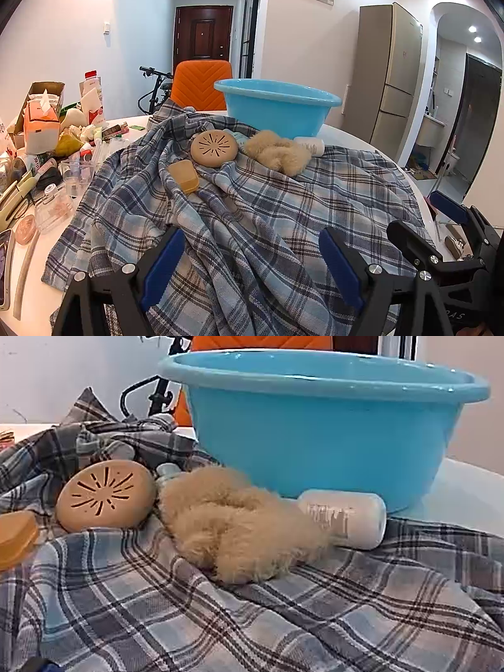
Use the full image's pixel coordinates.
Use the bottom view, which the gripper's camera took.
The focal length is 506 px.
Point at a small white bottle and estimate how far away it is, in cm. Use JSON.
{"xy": [344, 516], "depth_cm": 33.7}
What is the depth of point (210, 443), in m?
0.415
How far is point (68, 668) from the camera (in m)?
0.226
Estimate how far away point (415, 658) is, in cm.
24.3
